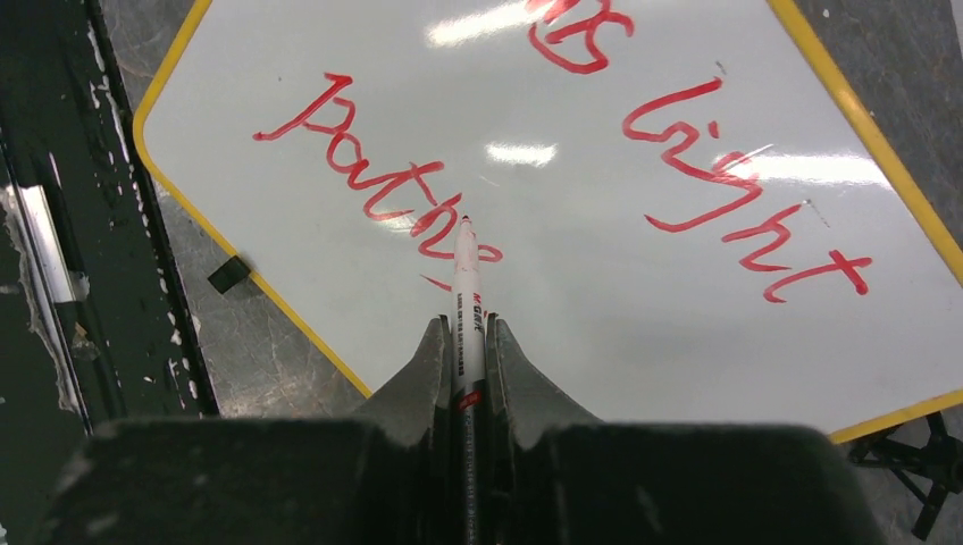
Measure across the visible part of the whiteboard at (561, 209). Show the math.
Actual size ≈ 35.0 cm
Edges: (177, 196), (916, 222)
Apparent size = √((916 − 177)² + (222 − 196)²) = 739 px
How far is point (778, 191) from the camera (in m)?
0.19
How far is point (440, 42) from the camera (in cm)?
20.5
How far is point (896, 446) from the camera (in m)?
0.40
